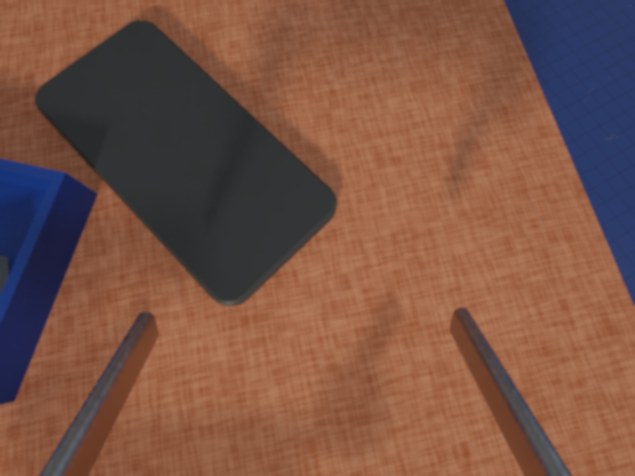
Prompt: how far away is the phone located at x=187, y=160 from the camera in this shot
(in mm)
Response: 166

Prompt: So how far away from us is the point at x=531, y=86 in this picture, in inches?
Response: 7.4

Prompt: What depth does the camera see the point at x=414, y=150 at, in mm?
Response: 178

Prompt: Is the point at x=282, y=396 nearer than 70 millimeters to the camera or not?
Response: no

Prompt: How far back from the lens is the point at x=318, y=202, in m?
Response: 0.162

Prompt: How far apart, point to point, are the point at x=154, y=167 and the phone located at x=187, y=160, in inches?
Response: 0.6

